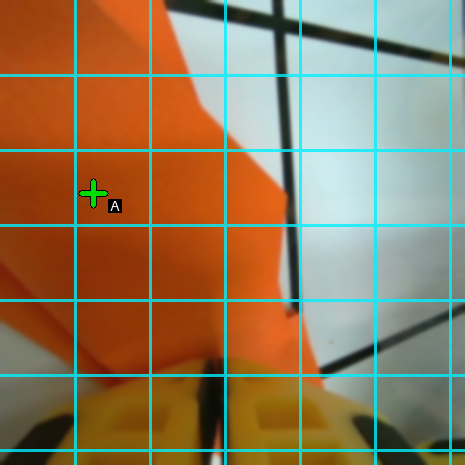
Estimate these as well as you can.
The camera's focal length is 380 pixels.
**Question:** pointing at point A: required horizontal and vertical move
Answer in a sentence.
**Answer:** The offset is 23 millimeters to the left and 47 millimeters up.

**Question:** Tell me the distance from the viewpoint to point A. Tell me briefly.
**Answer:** 72 millimeters or so.

